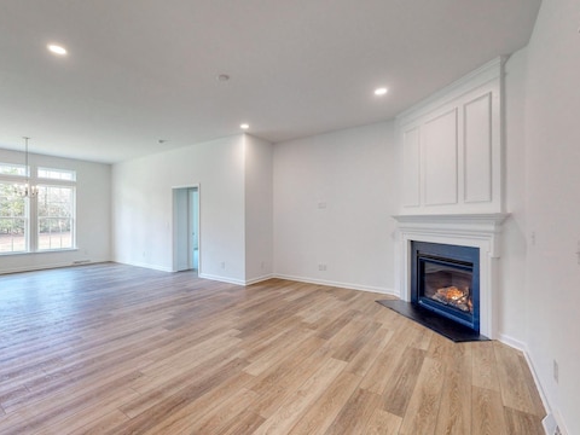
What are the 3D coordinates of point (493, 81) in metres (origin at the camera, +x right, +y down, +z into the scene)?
(2.04, -1.39, 3.16)

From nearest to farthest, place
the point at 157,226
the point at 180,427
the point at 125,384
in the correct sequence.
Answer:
the point at 180,427, the point at 125,384, the point at 157,226

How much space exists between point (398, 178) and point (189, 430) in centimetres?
418

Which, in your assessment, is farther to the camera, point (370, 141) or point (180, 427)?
point (370, 141)

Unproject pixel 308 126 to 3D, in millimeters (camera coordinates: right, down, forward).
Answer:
(276, -1572, 4930)

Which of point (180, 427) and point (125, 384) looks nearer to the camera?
point (180, 427)

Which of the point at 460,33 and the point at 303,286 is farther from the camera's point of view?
the point at 303,286

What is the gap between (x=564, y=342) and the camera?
182cm

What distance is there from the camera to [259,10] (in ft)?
6.98

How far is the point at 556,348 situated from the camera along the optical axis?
1971 millimetres

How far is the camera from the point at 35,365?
222cm

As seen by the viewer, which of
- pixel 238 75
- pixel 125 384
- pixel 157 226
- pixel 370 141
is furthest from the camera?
pixel 157 226

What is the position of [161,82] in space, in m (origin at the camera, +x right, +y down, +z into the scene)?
(-1.52, -1.57, 3.13)

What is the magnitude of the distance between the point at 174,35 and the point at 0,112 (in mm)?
3595

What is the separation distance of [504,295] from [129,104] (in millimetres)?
4993

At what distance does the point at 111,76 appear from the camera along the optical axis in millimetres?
2932

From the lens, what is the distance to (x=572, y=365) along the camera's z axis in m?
1.70

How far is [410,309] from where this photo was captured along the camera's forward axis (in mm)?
3980

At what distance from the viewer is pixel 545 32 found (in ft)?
7.48

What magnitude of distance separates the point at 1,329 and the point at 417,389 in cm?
428

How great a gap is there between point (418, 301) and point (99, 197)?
8.15 metres

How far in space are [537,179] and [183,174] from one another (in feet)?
18.7

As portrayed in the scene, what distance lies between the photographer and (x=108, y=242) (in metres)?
7.75
